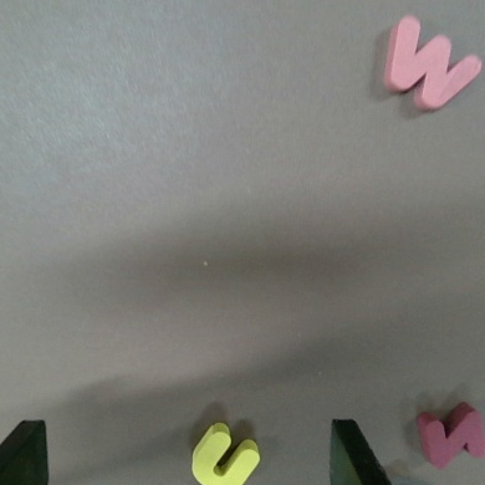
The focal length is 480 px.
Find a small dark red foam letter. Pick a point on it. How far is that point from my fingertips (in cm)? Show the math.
Where the fingertips would meet: at (190, 430), depth: about 16.4 cm
Small dark red foam letter: at (452, 435), depth: about 20.3 cm
Ahead = object depth - fingertip depth = 20.3 - 16.4 = 3.9 cm
Right of the fingertips: about 10.9 cm
Down from the fingertips: about 1.8 cm
Straight-line distance = sqrt(ahead^2 + right^2 + down^2) = sqrt(3.9^2 + 10.9^2 + 1.8^2) = 11.7 cm
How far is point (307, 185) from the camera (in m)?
0.190
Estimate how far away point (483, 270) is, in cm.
19.9
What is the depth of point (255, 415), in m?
0.202
